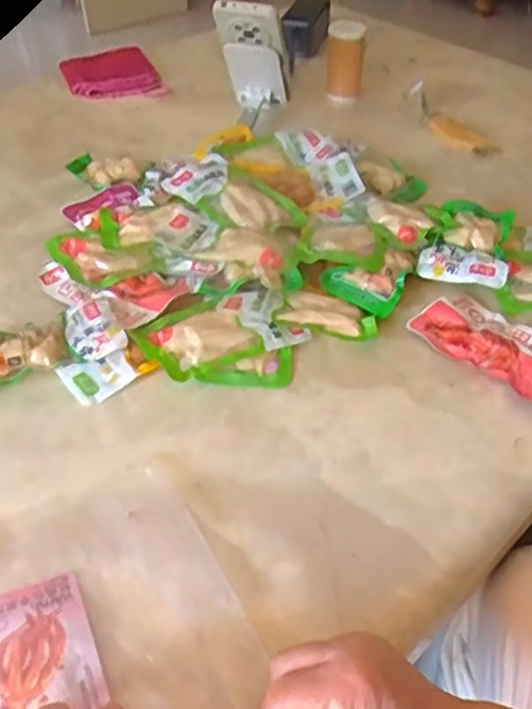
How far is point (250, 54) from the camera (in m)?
0.786
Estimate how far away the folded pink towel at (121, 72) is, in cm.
94.4
